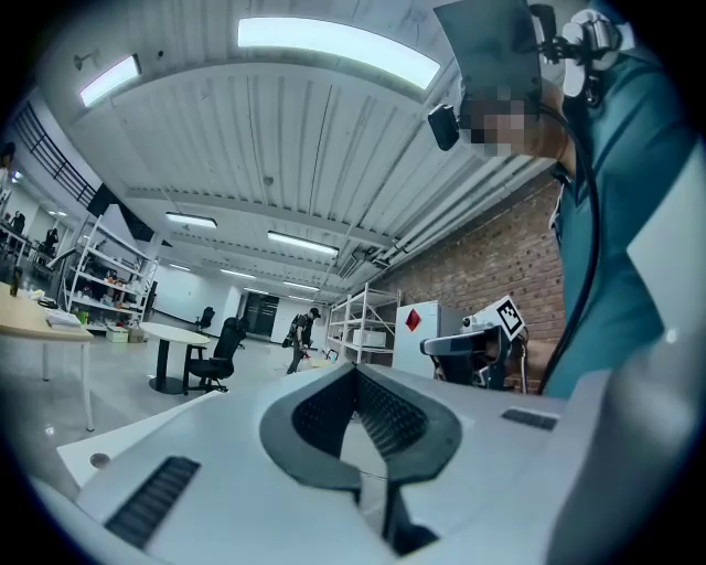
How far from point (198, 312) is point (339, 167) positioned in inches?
260.67

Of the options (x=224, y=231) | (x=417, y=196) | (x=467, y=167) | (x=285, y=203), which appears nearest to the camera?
(x=467, y=167)

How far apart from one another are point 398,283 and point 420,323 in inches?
67.69

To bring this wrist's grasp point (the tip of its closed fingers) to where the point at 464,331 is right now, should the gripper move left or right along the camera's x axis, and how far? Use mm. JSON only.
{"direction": "right", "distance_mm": 218}

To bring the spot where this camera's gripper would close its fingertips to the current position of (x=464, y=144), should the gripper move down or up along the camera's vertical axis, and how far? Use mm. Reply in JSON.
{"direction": "up", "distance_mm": 1222}

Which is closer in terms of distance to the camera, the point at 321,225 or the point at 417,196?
the point at 417,196

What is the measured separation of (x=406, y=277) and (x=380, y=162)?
71.45 inches

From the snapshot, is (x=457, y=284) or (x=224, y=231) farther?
(x=224, y=231)

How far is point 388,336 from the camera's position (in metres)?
2.828

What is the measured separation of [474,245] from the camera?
1530mm

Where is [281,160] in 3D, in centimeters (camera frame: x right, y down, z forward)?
(-81.3, -141.9, 158.8)

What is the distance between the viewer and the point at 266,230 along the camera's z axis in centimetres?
307.8

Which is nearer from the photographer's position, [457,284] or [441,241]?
[457,284]

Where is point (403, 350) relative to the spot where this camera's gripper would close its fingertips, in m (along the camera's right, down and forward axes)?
(0.456, 0.561, 1.310)

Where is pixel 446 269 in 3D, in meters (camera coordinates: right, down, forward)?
(1.169, -0.164, 1.908)

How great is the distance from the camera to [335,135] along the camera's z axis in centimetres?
129.1

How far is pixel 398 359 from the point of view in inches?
56.88

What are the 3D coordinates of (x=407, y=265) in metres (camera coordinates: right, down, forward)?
(0.961, -0.305, 2.795)

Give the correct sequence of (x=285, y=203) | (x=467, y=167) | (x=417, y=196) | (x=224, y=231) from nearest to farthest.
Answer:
(x=467, y=167) → (x=417, y=196) → (x=285, y=203) → (x=224, y=231)

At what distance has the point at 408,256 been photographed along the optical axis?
281.4cm

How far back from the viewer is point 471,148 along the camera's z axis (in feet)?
3.298

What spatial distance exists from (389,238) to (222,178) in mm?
2816

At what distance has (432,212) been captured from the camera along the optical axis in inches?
65.89

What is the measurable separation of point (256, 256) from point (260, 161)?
2844 millimetres

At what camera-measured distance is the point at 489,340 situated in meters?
0.223

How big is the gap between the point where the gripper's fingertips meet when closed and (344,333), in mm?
3307

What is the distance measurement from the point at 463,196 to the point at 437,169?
0.414 m
